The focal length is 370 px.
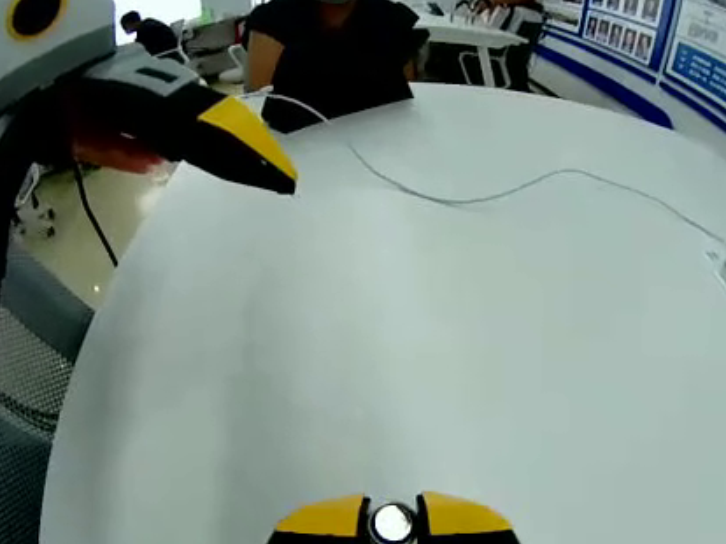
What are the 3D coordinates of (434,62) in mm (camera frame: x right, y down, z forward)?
(413, -1351, 2062)

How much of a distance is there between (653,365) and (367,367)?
0.19 meters

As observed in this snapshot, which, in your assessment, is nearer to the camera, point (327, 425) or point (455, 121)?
point (327, 425)

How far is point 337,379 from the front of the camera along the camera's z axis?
0.624 feet

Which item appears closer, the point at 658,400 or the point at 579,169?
the point at 658,400

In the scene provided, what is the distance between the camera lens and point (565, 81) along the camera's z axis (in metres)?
2.96

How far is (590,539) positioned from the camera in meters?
0.12

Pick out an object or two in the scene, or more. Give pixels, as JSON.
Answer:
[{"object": "person", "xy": [332, 35]}]

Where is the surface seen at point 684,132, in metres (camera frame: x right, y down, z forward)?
(2.060, -1.037, 1.628)

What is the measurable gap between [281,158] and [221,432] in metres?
0.14

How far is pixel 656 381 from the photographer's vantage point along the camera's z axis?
0.574 ft

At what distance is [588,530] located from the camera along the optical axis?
119 millimetres

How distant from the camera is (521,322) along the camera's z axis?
0.21 meters

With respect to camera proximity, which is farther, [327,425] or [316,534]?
[327,425]

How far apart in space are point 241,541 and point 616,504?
0.607ft

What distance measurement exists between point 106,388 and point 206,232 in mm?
152

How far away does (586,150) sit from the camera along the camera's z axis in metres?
0.42

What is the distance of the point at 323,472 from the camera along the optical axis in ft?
0.50
